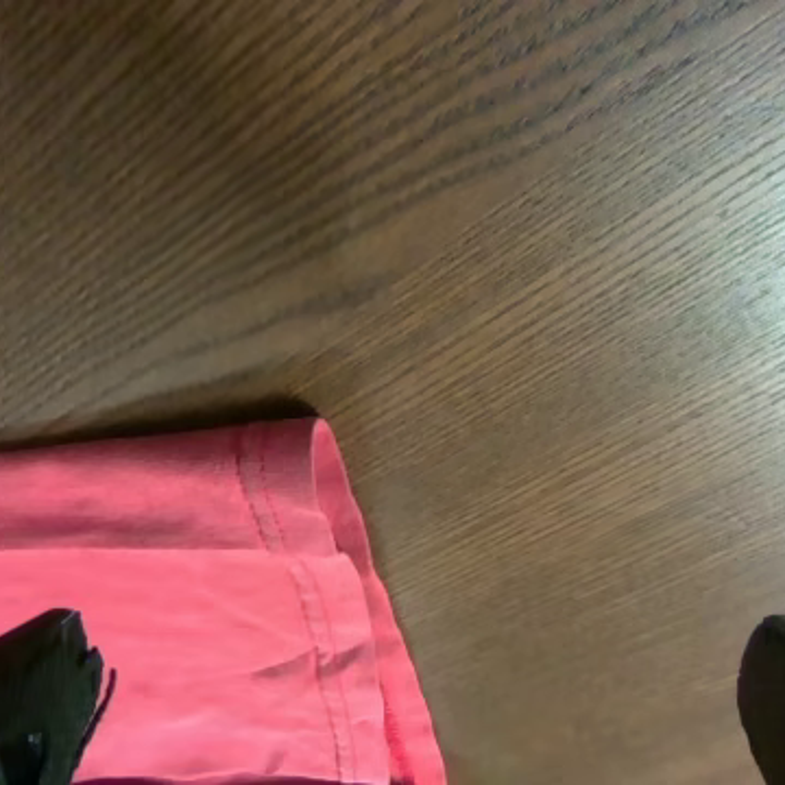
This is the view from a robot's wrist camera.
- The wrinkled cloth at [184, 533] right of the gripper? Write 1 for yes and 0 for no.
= 0
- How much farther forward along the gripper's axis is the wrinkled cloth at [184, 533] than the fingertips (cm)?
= 9.0
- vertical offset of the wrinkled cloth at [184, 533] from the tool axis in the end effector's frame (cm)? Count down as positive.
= 4.7
